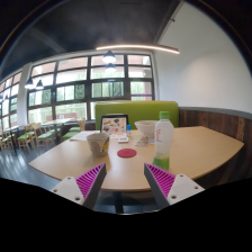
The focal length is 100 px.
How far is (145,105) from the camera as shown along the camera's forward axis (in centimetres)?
136.4

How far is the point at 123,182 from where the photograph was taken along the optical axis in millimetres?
241

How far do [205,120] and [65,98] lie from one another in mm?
3532

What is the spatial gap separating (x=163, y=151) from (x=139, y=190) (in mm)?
134

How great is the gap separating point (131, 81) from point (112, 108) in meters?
1.767

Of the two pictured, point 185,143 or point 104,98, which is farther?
point 104,98

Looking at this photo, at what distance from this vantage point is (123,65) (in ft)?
8.669

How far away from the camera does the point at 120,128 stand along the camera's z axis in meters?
0.838

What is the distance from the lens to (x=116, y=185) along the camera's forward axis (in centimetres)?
23.1

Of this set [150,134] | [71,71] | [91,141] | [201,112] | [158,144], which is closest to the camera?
[158,144]

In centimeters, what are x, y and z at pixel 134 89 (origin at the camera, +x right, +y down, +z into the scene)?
(24.7, -108.0, 280.2)

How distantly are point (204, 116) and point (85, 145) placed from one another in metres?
1.166

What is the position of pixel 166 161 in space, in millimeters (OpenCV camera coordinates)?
(123, 111, 274)

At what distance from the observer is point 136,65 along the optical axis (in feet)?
8.671

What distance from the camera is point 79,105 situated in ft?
9.285

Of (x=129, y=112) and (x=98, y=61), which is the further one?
(x=98, y=61)

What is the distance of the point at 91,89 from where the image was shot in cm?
276.6

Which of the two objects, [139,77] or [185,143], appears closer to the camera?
[185,143]

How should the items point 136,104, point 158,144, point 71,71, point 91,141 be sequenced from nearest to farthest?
point 158,144
point 91,141
point 136,104
point 71,71

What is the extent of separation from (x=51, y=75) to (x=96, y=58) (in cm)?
172.6

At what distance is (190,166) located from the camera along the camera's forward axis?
0.261 metres

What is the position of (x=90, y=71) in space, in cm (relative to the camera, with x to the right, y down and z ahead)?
(-112.0, -170.4, 261.5)

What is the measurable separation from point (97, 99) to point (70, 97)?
949 millimetres
